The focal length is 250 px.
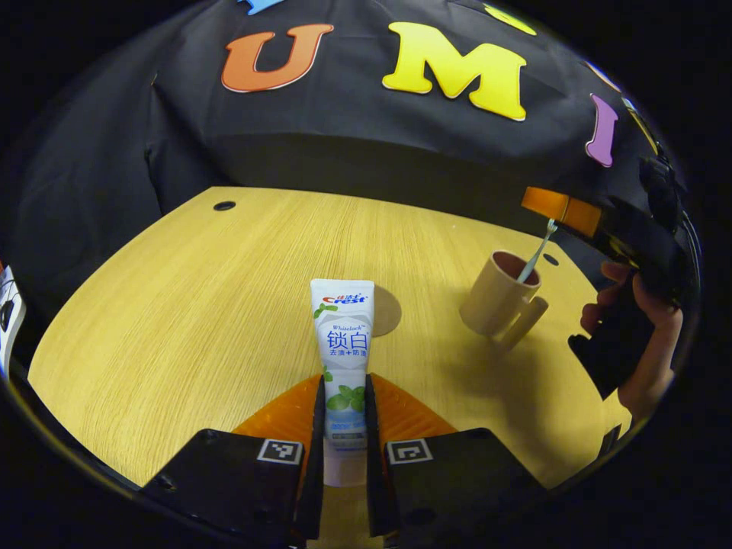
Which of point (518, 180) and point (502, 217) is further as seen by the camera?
point (502, 217)

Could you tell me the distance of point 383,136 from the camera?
0.446 m

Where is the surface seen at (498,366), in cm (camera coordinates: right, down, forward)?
(15.1, 11.6, 22.5)

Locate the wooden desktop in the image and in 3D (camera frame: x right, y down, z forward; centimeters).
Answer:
(199,321), at (-18.2, 5.8, 21.5)

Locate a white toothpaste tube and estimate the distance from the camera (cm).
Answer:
[344, 343], 12.9 cm

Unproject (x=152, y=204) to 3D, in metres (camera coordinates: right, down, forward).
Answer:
(-0.662, -0.256, 0.504)

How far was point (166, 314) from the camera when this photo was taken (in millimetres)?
208

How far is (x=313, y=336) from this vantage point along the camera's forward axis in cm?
23.0

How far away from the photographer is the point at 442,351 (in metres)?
0.236

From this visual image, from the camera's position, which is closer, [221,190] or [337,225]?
[337,225]

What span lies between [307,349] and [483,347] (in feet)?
0.642

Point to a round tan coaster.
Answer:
(388,310)

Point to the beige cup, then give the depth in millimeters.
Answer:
(499, 296), 226 millimeters

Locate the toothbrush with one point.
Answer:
(534, 259)

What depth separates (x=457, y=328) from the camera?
0.264 meters

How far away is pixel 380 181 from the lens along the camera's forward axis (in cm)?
51.4

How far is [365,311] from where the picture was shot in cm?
14.0

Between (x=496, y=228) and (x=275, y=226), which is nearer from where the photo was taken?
(x=275, y=226)

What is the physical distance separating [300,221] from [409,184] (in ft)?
0.891

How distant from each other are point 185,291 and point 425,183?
520 millimetres

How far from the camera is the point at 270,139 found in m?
0.447

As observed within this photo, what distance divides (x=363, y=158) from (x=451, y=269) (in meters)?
0.336
